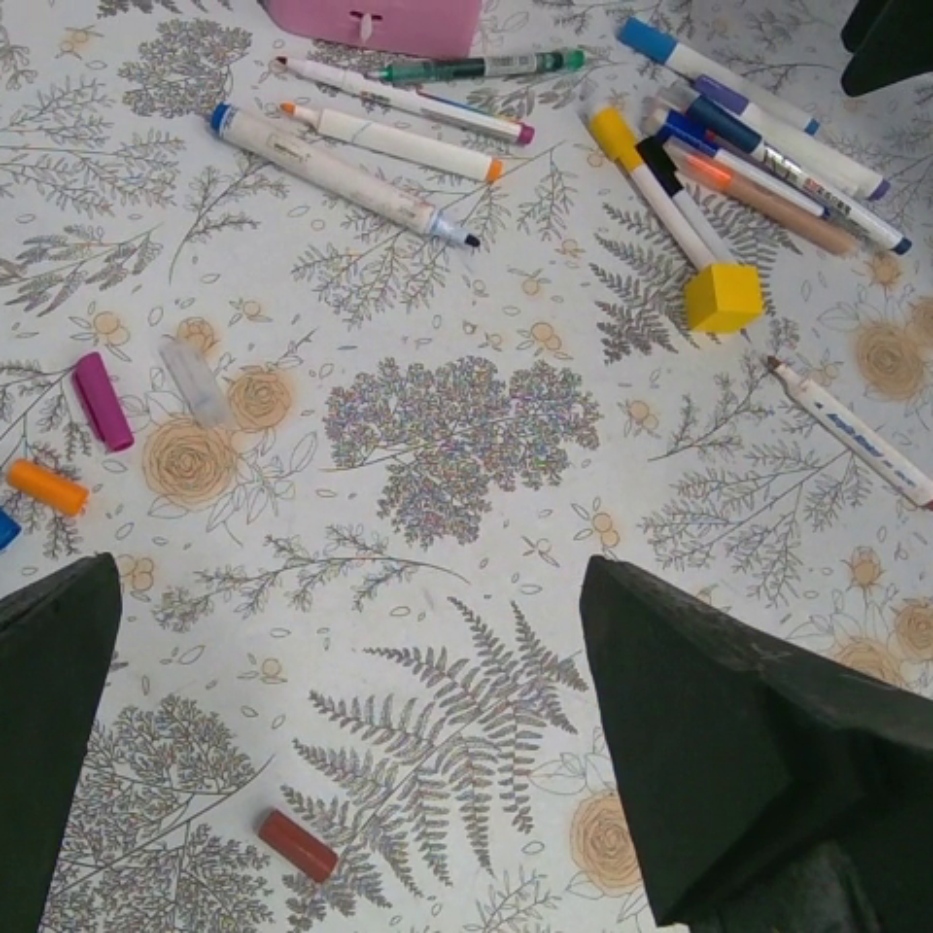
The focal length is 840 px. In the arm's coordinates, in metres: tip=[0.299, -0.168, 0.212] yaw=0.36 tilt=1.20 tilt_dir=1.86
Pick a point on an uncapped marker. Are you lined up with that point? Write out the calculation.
Uncapped marker: pixel (860, 430)
Spot straight below the gripper: (258, 673)
Offset right in the picture: about 0.291 m
Offset up in the picture: about 0.122 m
Picture right, in the arm's axes = (cos(yaw), sin(yaw)) = (cos(0.36), sin(0.36)) = (0.936, 0.352)
Picture up, in the arm's axes = (-sin(yaw), cos(yaw)) = (-0.352, 0.936)
Move = offset right * picture right + offset up * picture up = 0.291 * (0.936, 0.352) + 0.122 * (-0.352, 0.936) = (0.229, 0.217) m
New position = tip + move = (0.299, -0.168) + (0.229, 0.217) = (0.528, 0.049) m
Length of the move = sqrt(0.229^2 + 0.217^2) = 0.315 m
Lined up (within 0.02 m)? 0.315 >= 0.02, so no
